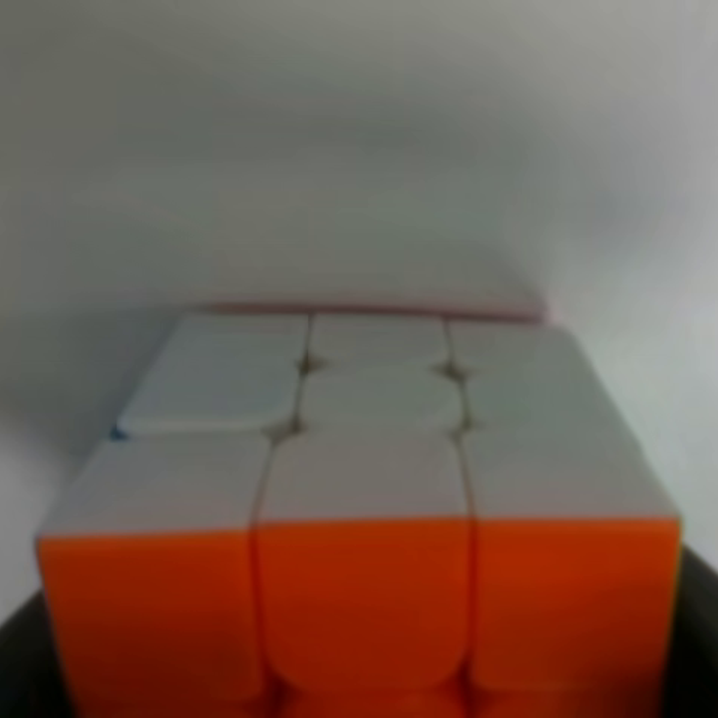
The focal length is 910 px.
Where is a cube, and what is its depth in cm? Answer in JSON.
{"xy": [346, 597], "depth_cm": 8.9}
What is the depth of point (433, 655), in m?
0.092
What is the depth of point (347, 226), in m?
0.133
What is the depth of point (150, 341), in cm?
14.1
